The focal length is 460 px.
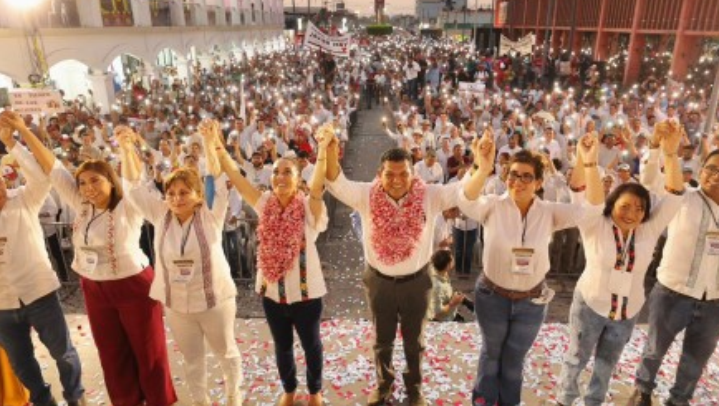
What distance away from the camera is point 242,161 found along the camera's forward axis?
26.5ft

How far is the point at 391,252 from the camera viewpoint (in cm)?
303

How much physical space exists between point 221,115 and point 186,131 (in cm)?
244

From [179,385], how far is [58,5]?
12618 mm

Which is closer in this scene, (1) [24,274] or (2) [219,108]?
(1) [24,274]

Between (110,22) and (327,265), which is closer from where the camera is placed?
(327,265)

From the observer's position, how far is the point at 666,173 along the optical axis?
307 centimetres

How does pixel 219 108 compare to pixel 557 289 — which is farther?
pixel 219 108

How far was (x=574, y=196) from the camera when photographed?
313 cm

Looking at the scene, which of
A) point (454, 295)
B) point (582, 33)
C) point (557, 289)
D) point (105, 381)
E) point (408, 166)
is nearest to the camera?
point (408, 166)

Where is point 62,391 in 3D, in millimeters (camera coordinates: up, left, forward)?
(-1512, 2393, 3906)

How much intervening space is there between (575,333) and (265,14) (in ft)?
126

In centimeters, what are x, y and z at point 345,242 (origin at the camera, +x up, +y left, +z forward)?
(-65, 22, 778)

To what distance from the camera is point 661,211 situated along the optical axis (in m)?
2.85

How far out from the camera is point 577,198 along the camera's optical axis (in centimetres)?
312

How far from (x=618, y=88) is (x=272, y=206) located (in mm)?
23267

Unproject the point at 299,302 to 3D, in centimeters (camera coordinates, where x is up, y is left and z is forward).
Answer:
(-67, 41, 319)

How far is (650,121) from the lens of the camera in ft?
36.7

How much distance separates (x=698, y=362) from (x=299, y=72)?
2430 cm

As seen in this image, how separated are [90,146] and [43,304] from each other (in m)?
5.93

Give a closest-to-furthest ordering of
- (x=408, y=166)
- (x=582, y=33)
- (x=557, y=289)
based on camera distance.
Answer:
(x=408, y=166)
(x=557, y=289)
(x=582, y=33)

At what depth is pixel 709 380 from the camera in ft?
12.7

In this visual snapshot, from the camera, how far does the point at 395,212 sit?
9.98ft
